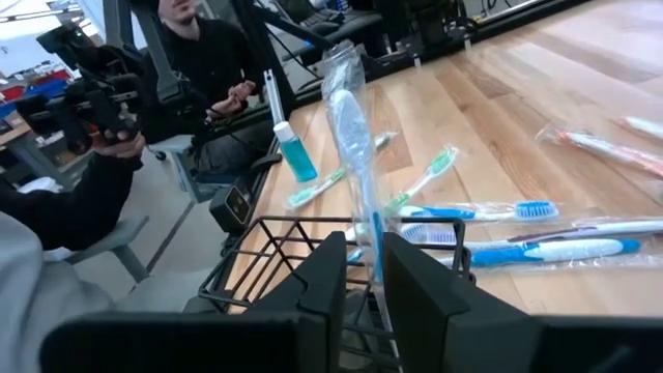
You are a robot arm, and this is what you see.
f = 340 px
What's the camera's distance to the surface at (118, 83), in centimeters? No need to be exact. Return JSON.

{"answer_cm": 55}

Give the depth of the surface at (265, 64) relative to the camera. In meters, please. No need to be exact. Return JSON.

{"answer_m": 0.76}

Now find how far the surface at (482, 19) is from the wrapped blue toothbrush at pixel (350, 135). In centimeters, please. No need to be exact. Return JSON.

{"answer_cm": 82}

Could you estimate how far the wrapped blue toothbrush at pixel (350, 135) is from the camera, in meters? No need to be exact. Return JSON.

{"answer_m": 0.13}

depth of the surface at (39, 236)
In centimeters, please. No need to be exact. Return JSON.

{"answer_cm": 65}

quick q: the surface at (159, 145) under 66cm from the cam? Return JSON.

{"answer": false}

